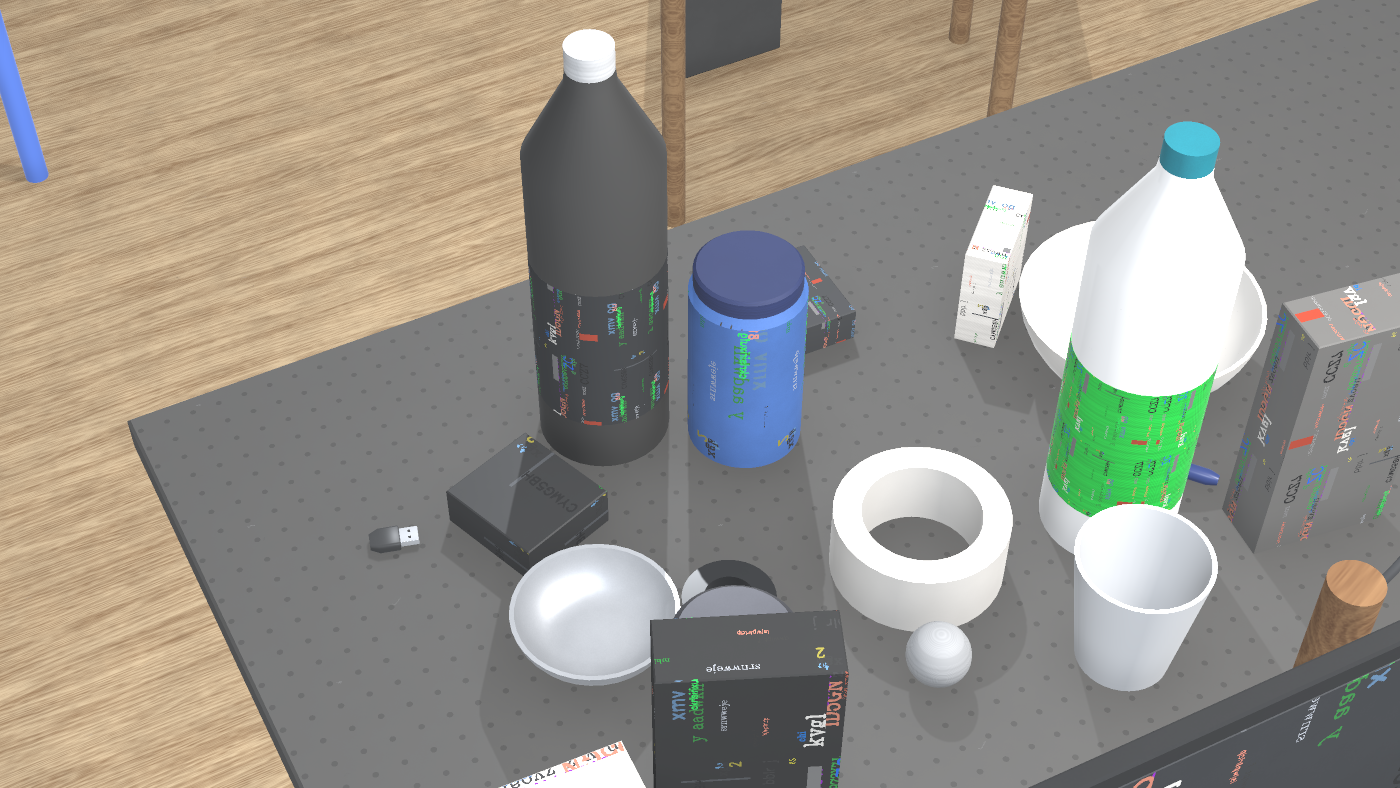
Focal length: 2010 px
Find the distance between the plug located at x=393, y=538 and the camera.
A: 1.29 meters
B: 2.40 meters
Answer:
A
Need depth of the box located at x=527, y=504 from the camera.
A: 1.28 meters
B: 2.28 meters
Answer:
A
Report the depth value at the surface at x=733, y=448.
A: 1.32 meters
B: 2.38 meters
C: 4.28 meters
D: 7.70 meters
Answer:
A
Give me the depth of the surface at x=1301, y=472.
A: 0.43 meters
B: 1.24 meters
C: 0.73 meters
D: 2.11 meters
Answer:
B
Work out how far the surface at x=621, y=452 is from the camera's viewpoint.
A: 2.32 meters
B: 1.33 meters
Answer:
B
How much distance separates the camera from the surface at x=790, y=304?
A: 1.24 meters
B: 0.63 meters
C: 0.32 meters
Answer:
A
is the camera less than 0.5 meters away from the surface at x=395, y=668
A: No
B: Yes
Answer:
A
